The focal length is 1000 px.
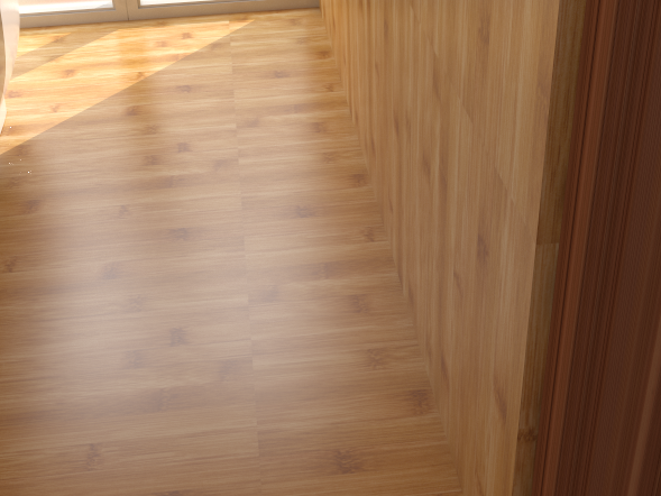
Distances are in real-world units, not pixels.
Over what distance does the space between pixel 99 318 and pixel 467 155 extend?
39.8 inches

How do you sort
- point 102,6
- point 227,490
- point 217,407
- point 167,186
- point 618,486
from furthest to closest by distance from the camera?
1. point 102,6
2. point 167,186
3. point 217,407
4. point 227,490
5. point 618,486

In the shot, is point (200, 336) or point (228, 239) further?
point (228, 239)

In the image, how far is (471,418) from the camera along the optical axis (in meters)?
1.55

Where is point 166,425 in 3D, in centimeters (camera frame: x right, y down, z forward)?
(-30, 33, 183)

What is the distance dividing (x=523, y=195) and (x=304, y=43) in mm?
2295

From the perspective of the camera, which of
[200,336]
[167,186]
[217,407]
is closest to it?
[217,407]

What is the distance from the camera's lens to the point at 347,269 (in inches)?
87.7

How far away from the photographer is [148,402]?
1885mm

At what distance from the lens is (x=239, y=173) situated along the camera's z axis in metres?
2.60

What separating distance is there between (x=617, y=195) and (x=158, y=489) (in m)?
1.02

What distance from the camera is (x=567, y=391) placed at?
1.15 metres

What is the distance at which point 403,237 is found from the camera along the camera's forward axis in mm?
2082

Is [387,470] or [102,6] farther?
[102,6]

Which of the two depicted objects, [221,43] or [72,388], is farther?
[221,43]

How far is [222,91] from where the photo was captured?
3.03 meters

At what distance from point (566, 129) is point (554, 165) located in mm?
43

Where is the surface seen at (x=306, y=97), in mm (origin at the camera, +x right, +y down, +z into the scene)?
(-71, -455, 2981)

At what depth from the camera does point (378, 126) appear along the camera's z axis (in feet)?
7.57

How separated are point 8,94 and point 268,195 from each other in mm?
1069

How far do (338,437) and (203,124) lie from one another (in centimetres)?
132

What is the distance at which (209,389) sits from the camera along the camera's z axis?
191cm

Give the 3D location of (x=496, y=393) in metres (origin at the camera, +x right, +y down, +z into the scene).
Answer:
(0.23, 0.20, 1.37)
